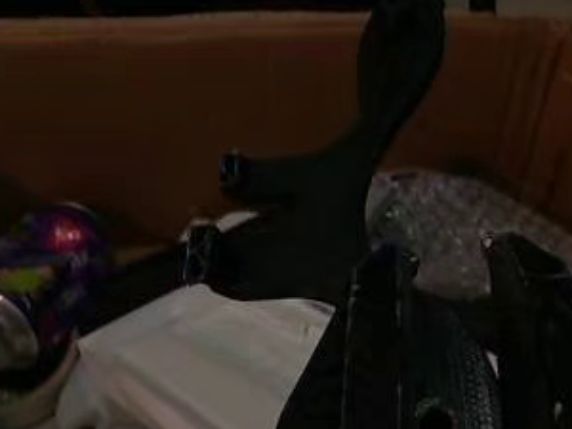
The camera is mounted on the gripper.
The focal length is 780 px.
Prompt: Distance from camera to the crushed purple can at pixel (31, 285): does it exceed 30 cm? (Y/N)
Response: Y

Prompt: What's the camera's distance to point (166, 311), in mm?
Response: The camera is 380 mm from point (166, 311).

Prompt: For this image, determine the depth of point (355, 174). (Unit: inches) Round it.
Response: It's 6 in away.

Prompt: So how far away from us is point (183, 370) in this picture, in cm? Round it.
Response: Roughly 34 cm from the viewpoint.

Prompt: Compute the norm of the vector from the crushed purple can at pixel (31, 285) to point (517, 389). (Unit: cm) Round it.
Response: Approximately 40 cm.

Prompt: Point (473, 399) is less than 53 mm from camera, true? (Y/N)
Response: N

